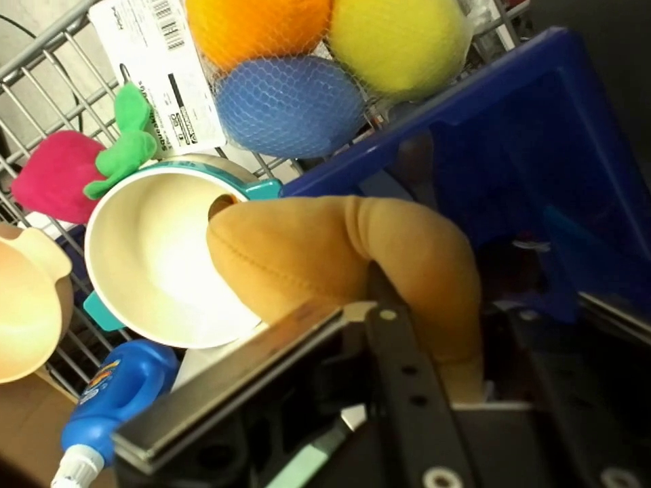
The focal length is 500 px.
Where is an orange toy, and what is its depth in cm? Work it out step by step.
Location: (243, 29)
Edge pixels: (192, 35), (323, 35)
Size in pixels = 323 - 192 = 131 px
Physical size ≈ 7.3 cm
Distance from the camera = focal length × physical size / size in pixels = 500 × 7.3 / 131 = 27.9 cm
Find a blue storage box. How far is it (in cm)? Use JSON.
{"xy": [538, 112], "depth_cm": 21.8}
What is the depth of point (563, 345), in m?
0.117
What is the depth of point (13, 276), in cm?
37.1
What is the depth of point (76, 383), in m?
0.435
